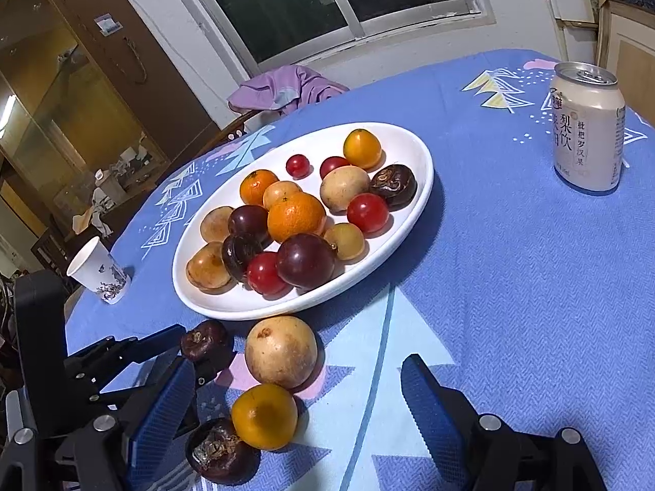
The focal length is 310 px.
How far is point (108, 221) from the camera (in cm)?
129.2
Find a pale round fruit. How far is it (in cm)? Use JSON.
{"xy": [281, 346], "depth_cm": 17.4}
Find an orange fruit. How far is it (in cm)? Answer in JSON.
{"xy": [264, 412], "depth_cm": 15.2}
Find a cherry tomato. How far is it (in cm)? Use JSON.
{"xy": [366, 210], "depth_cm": 21.7}
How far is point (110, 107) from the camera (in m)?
1.04
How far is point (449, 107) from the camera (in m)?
0.32
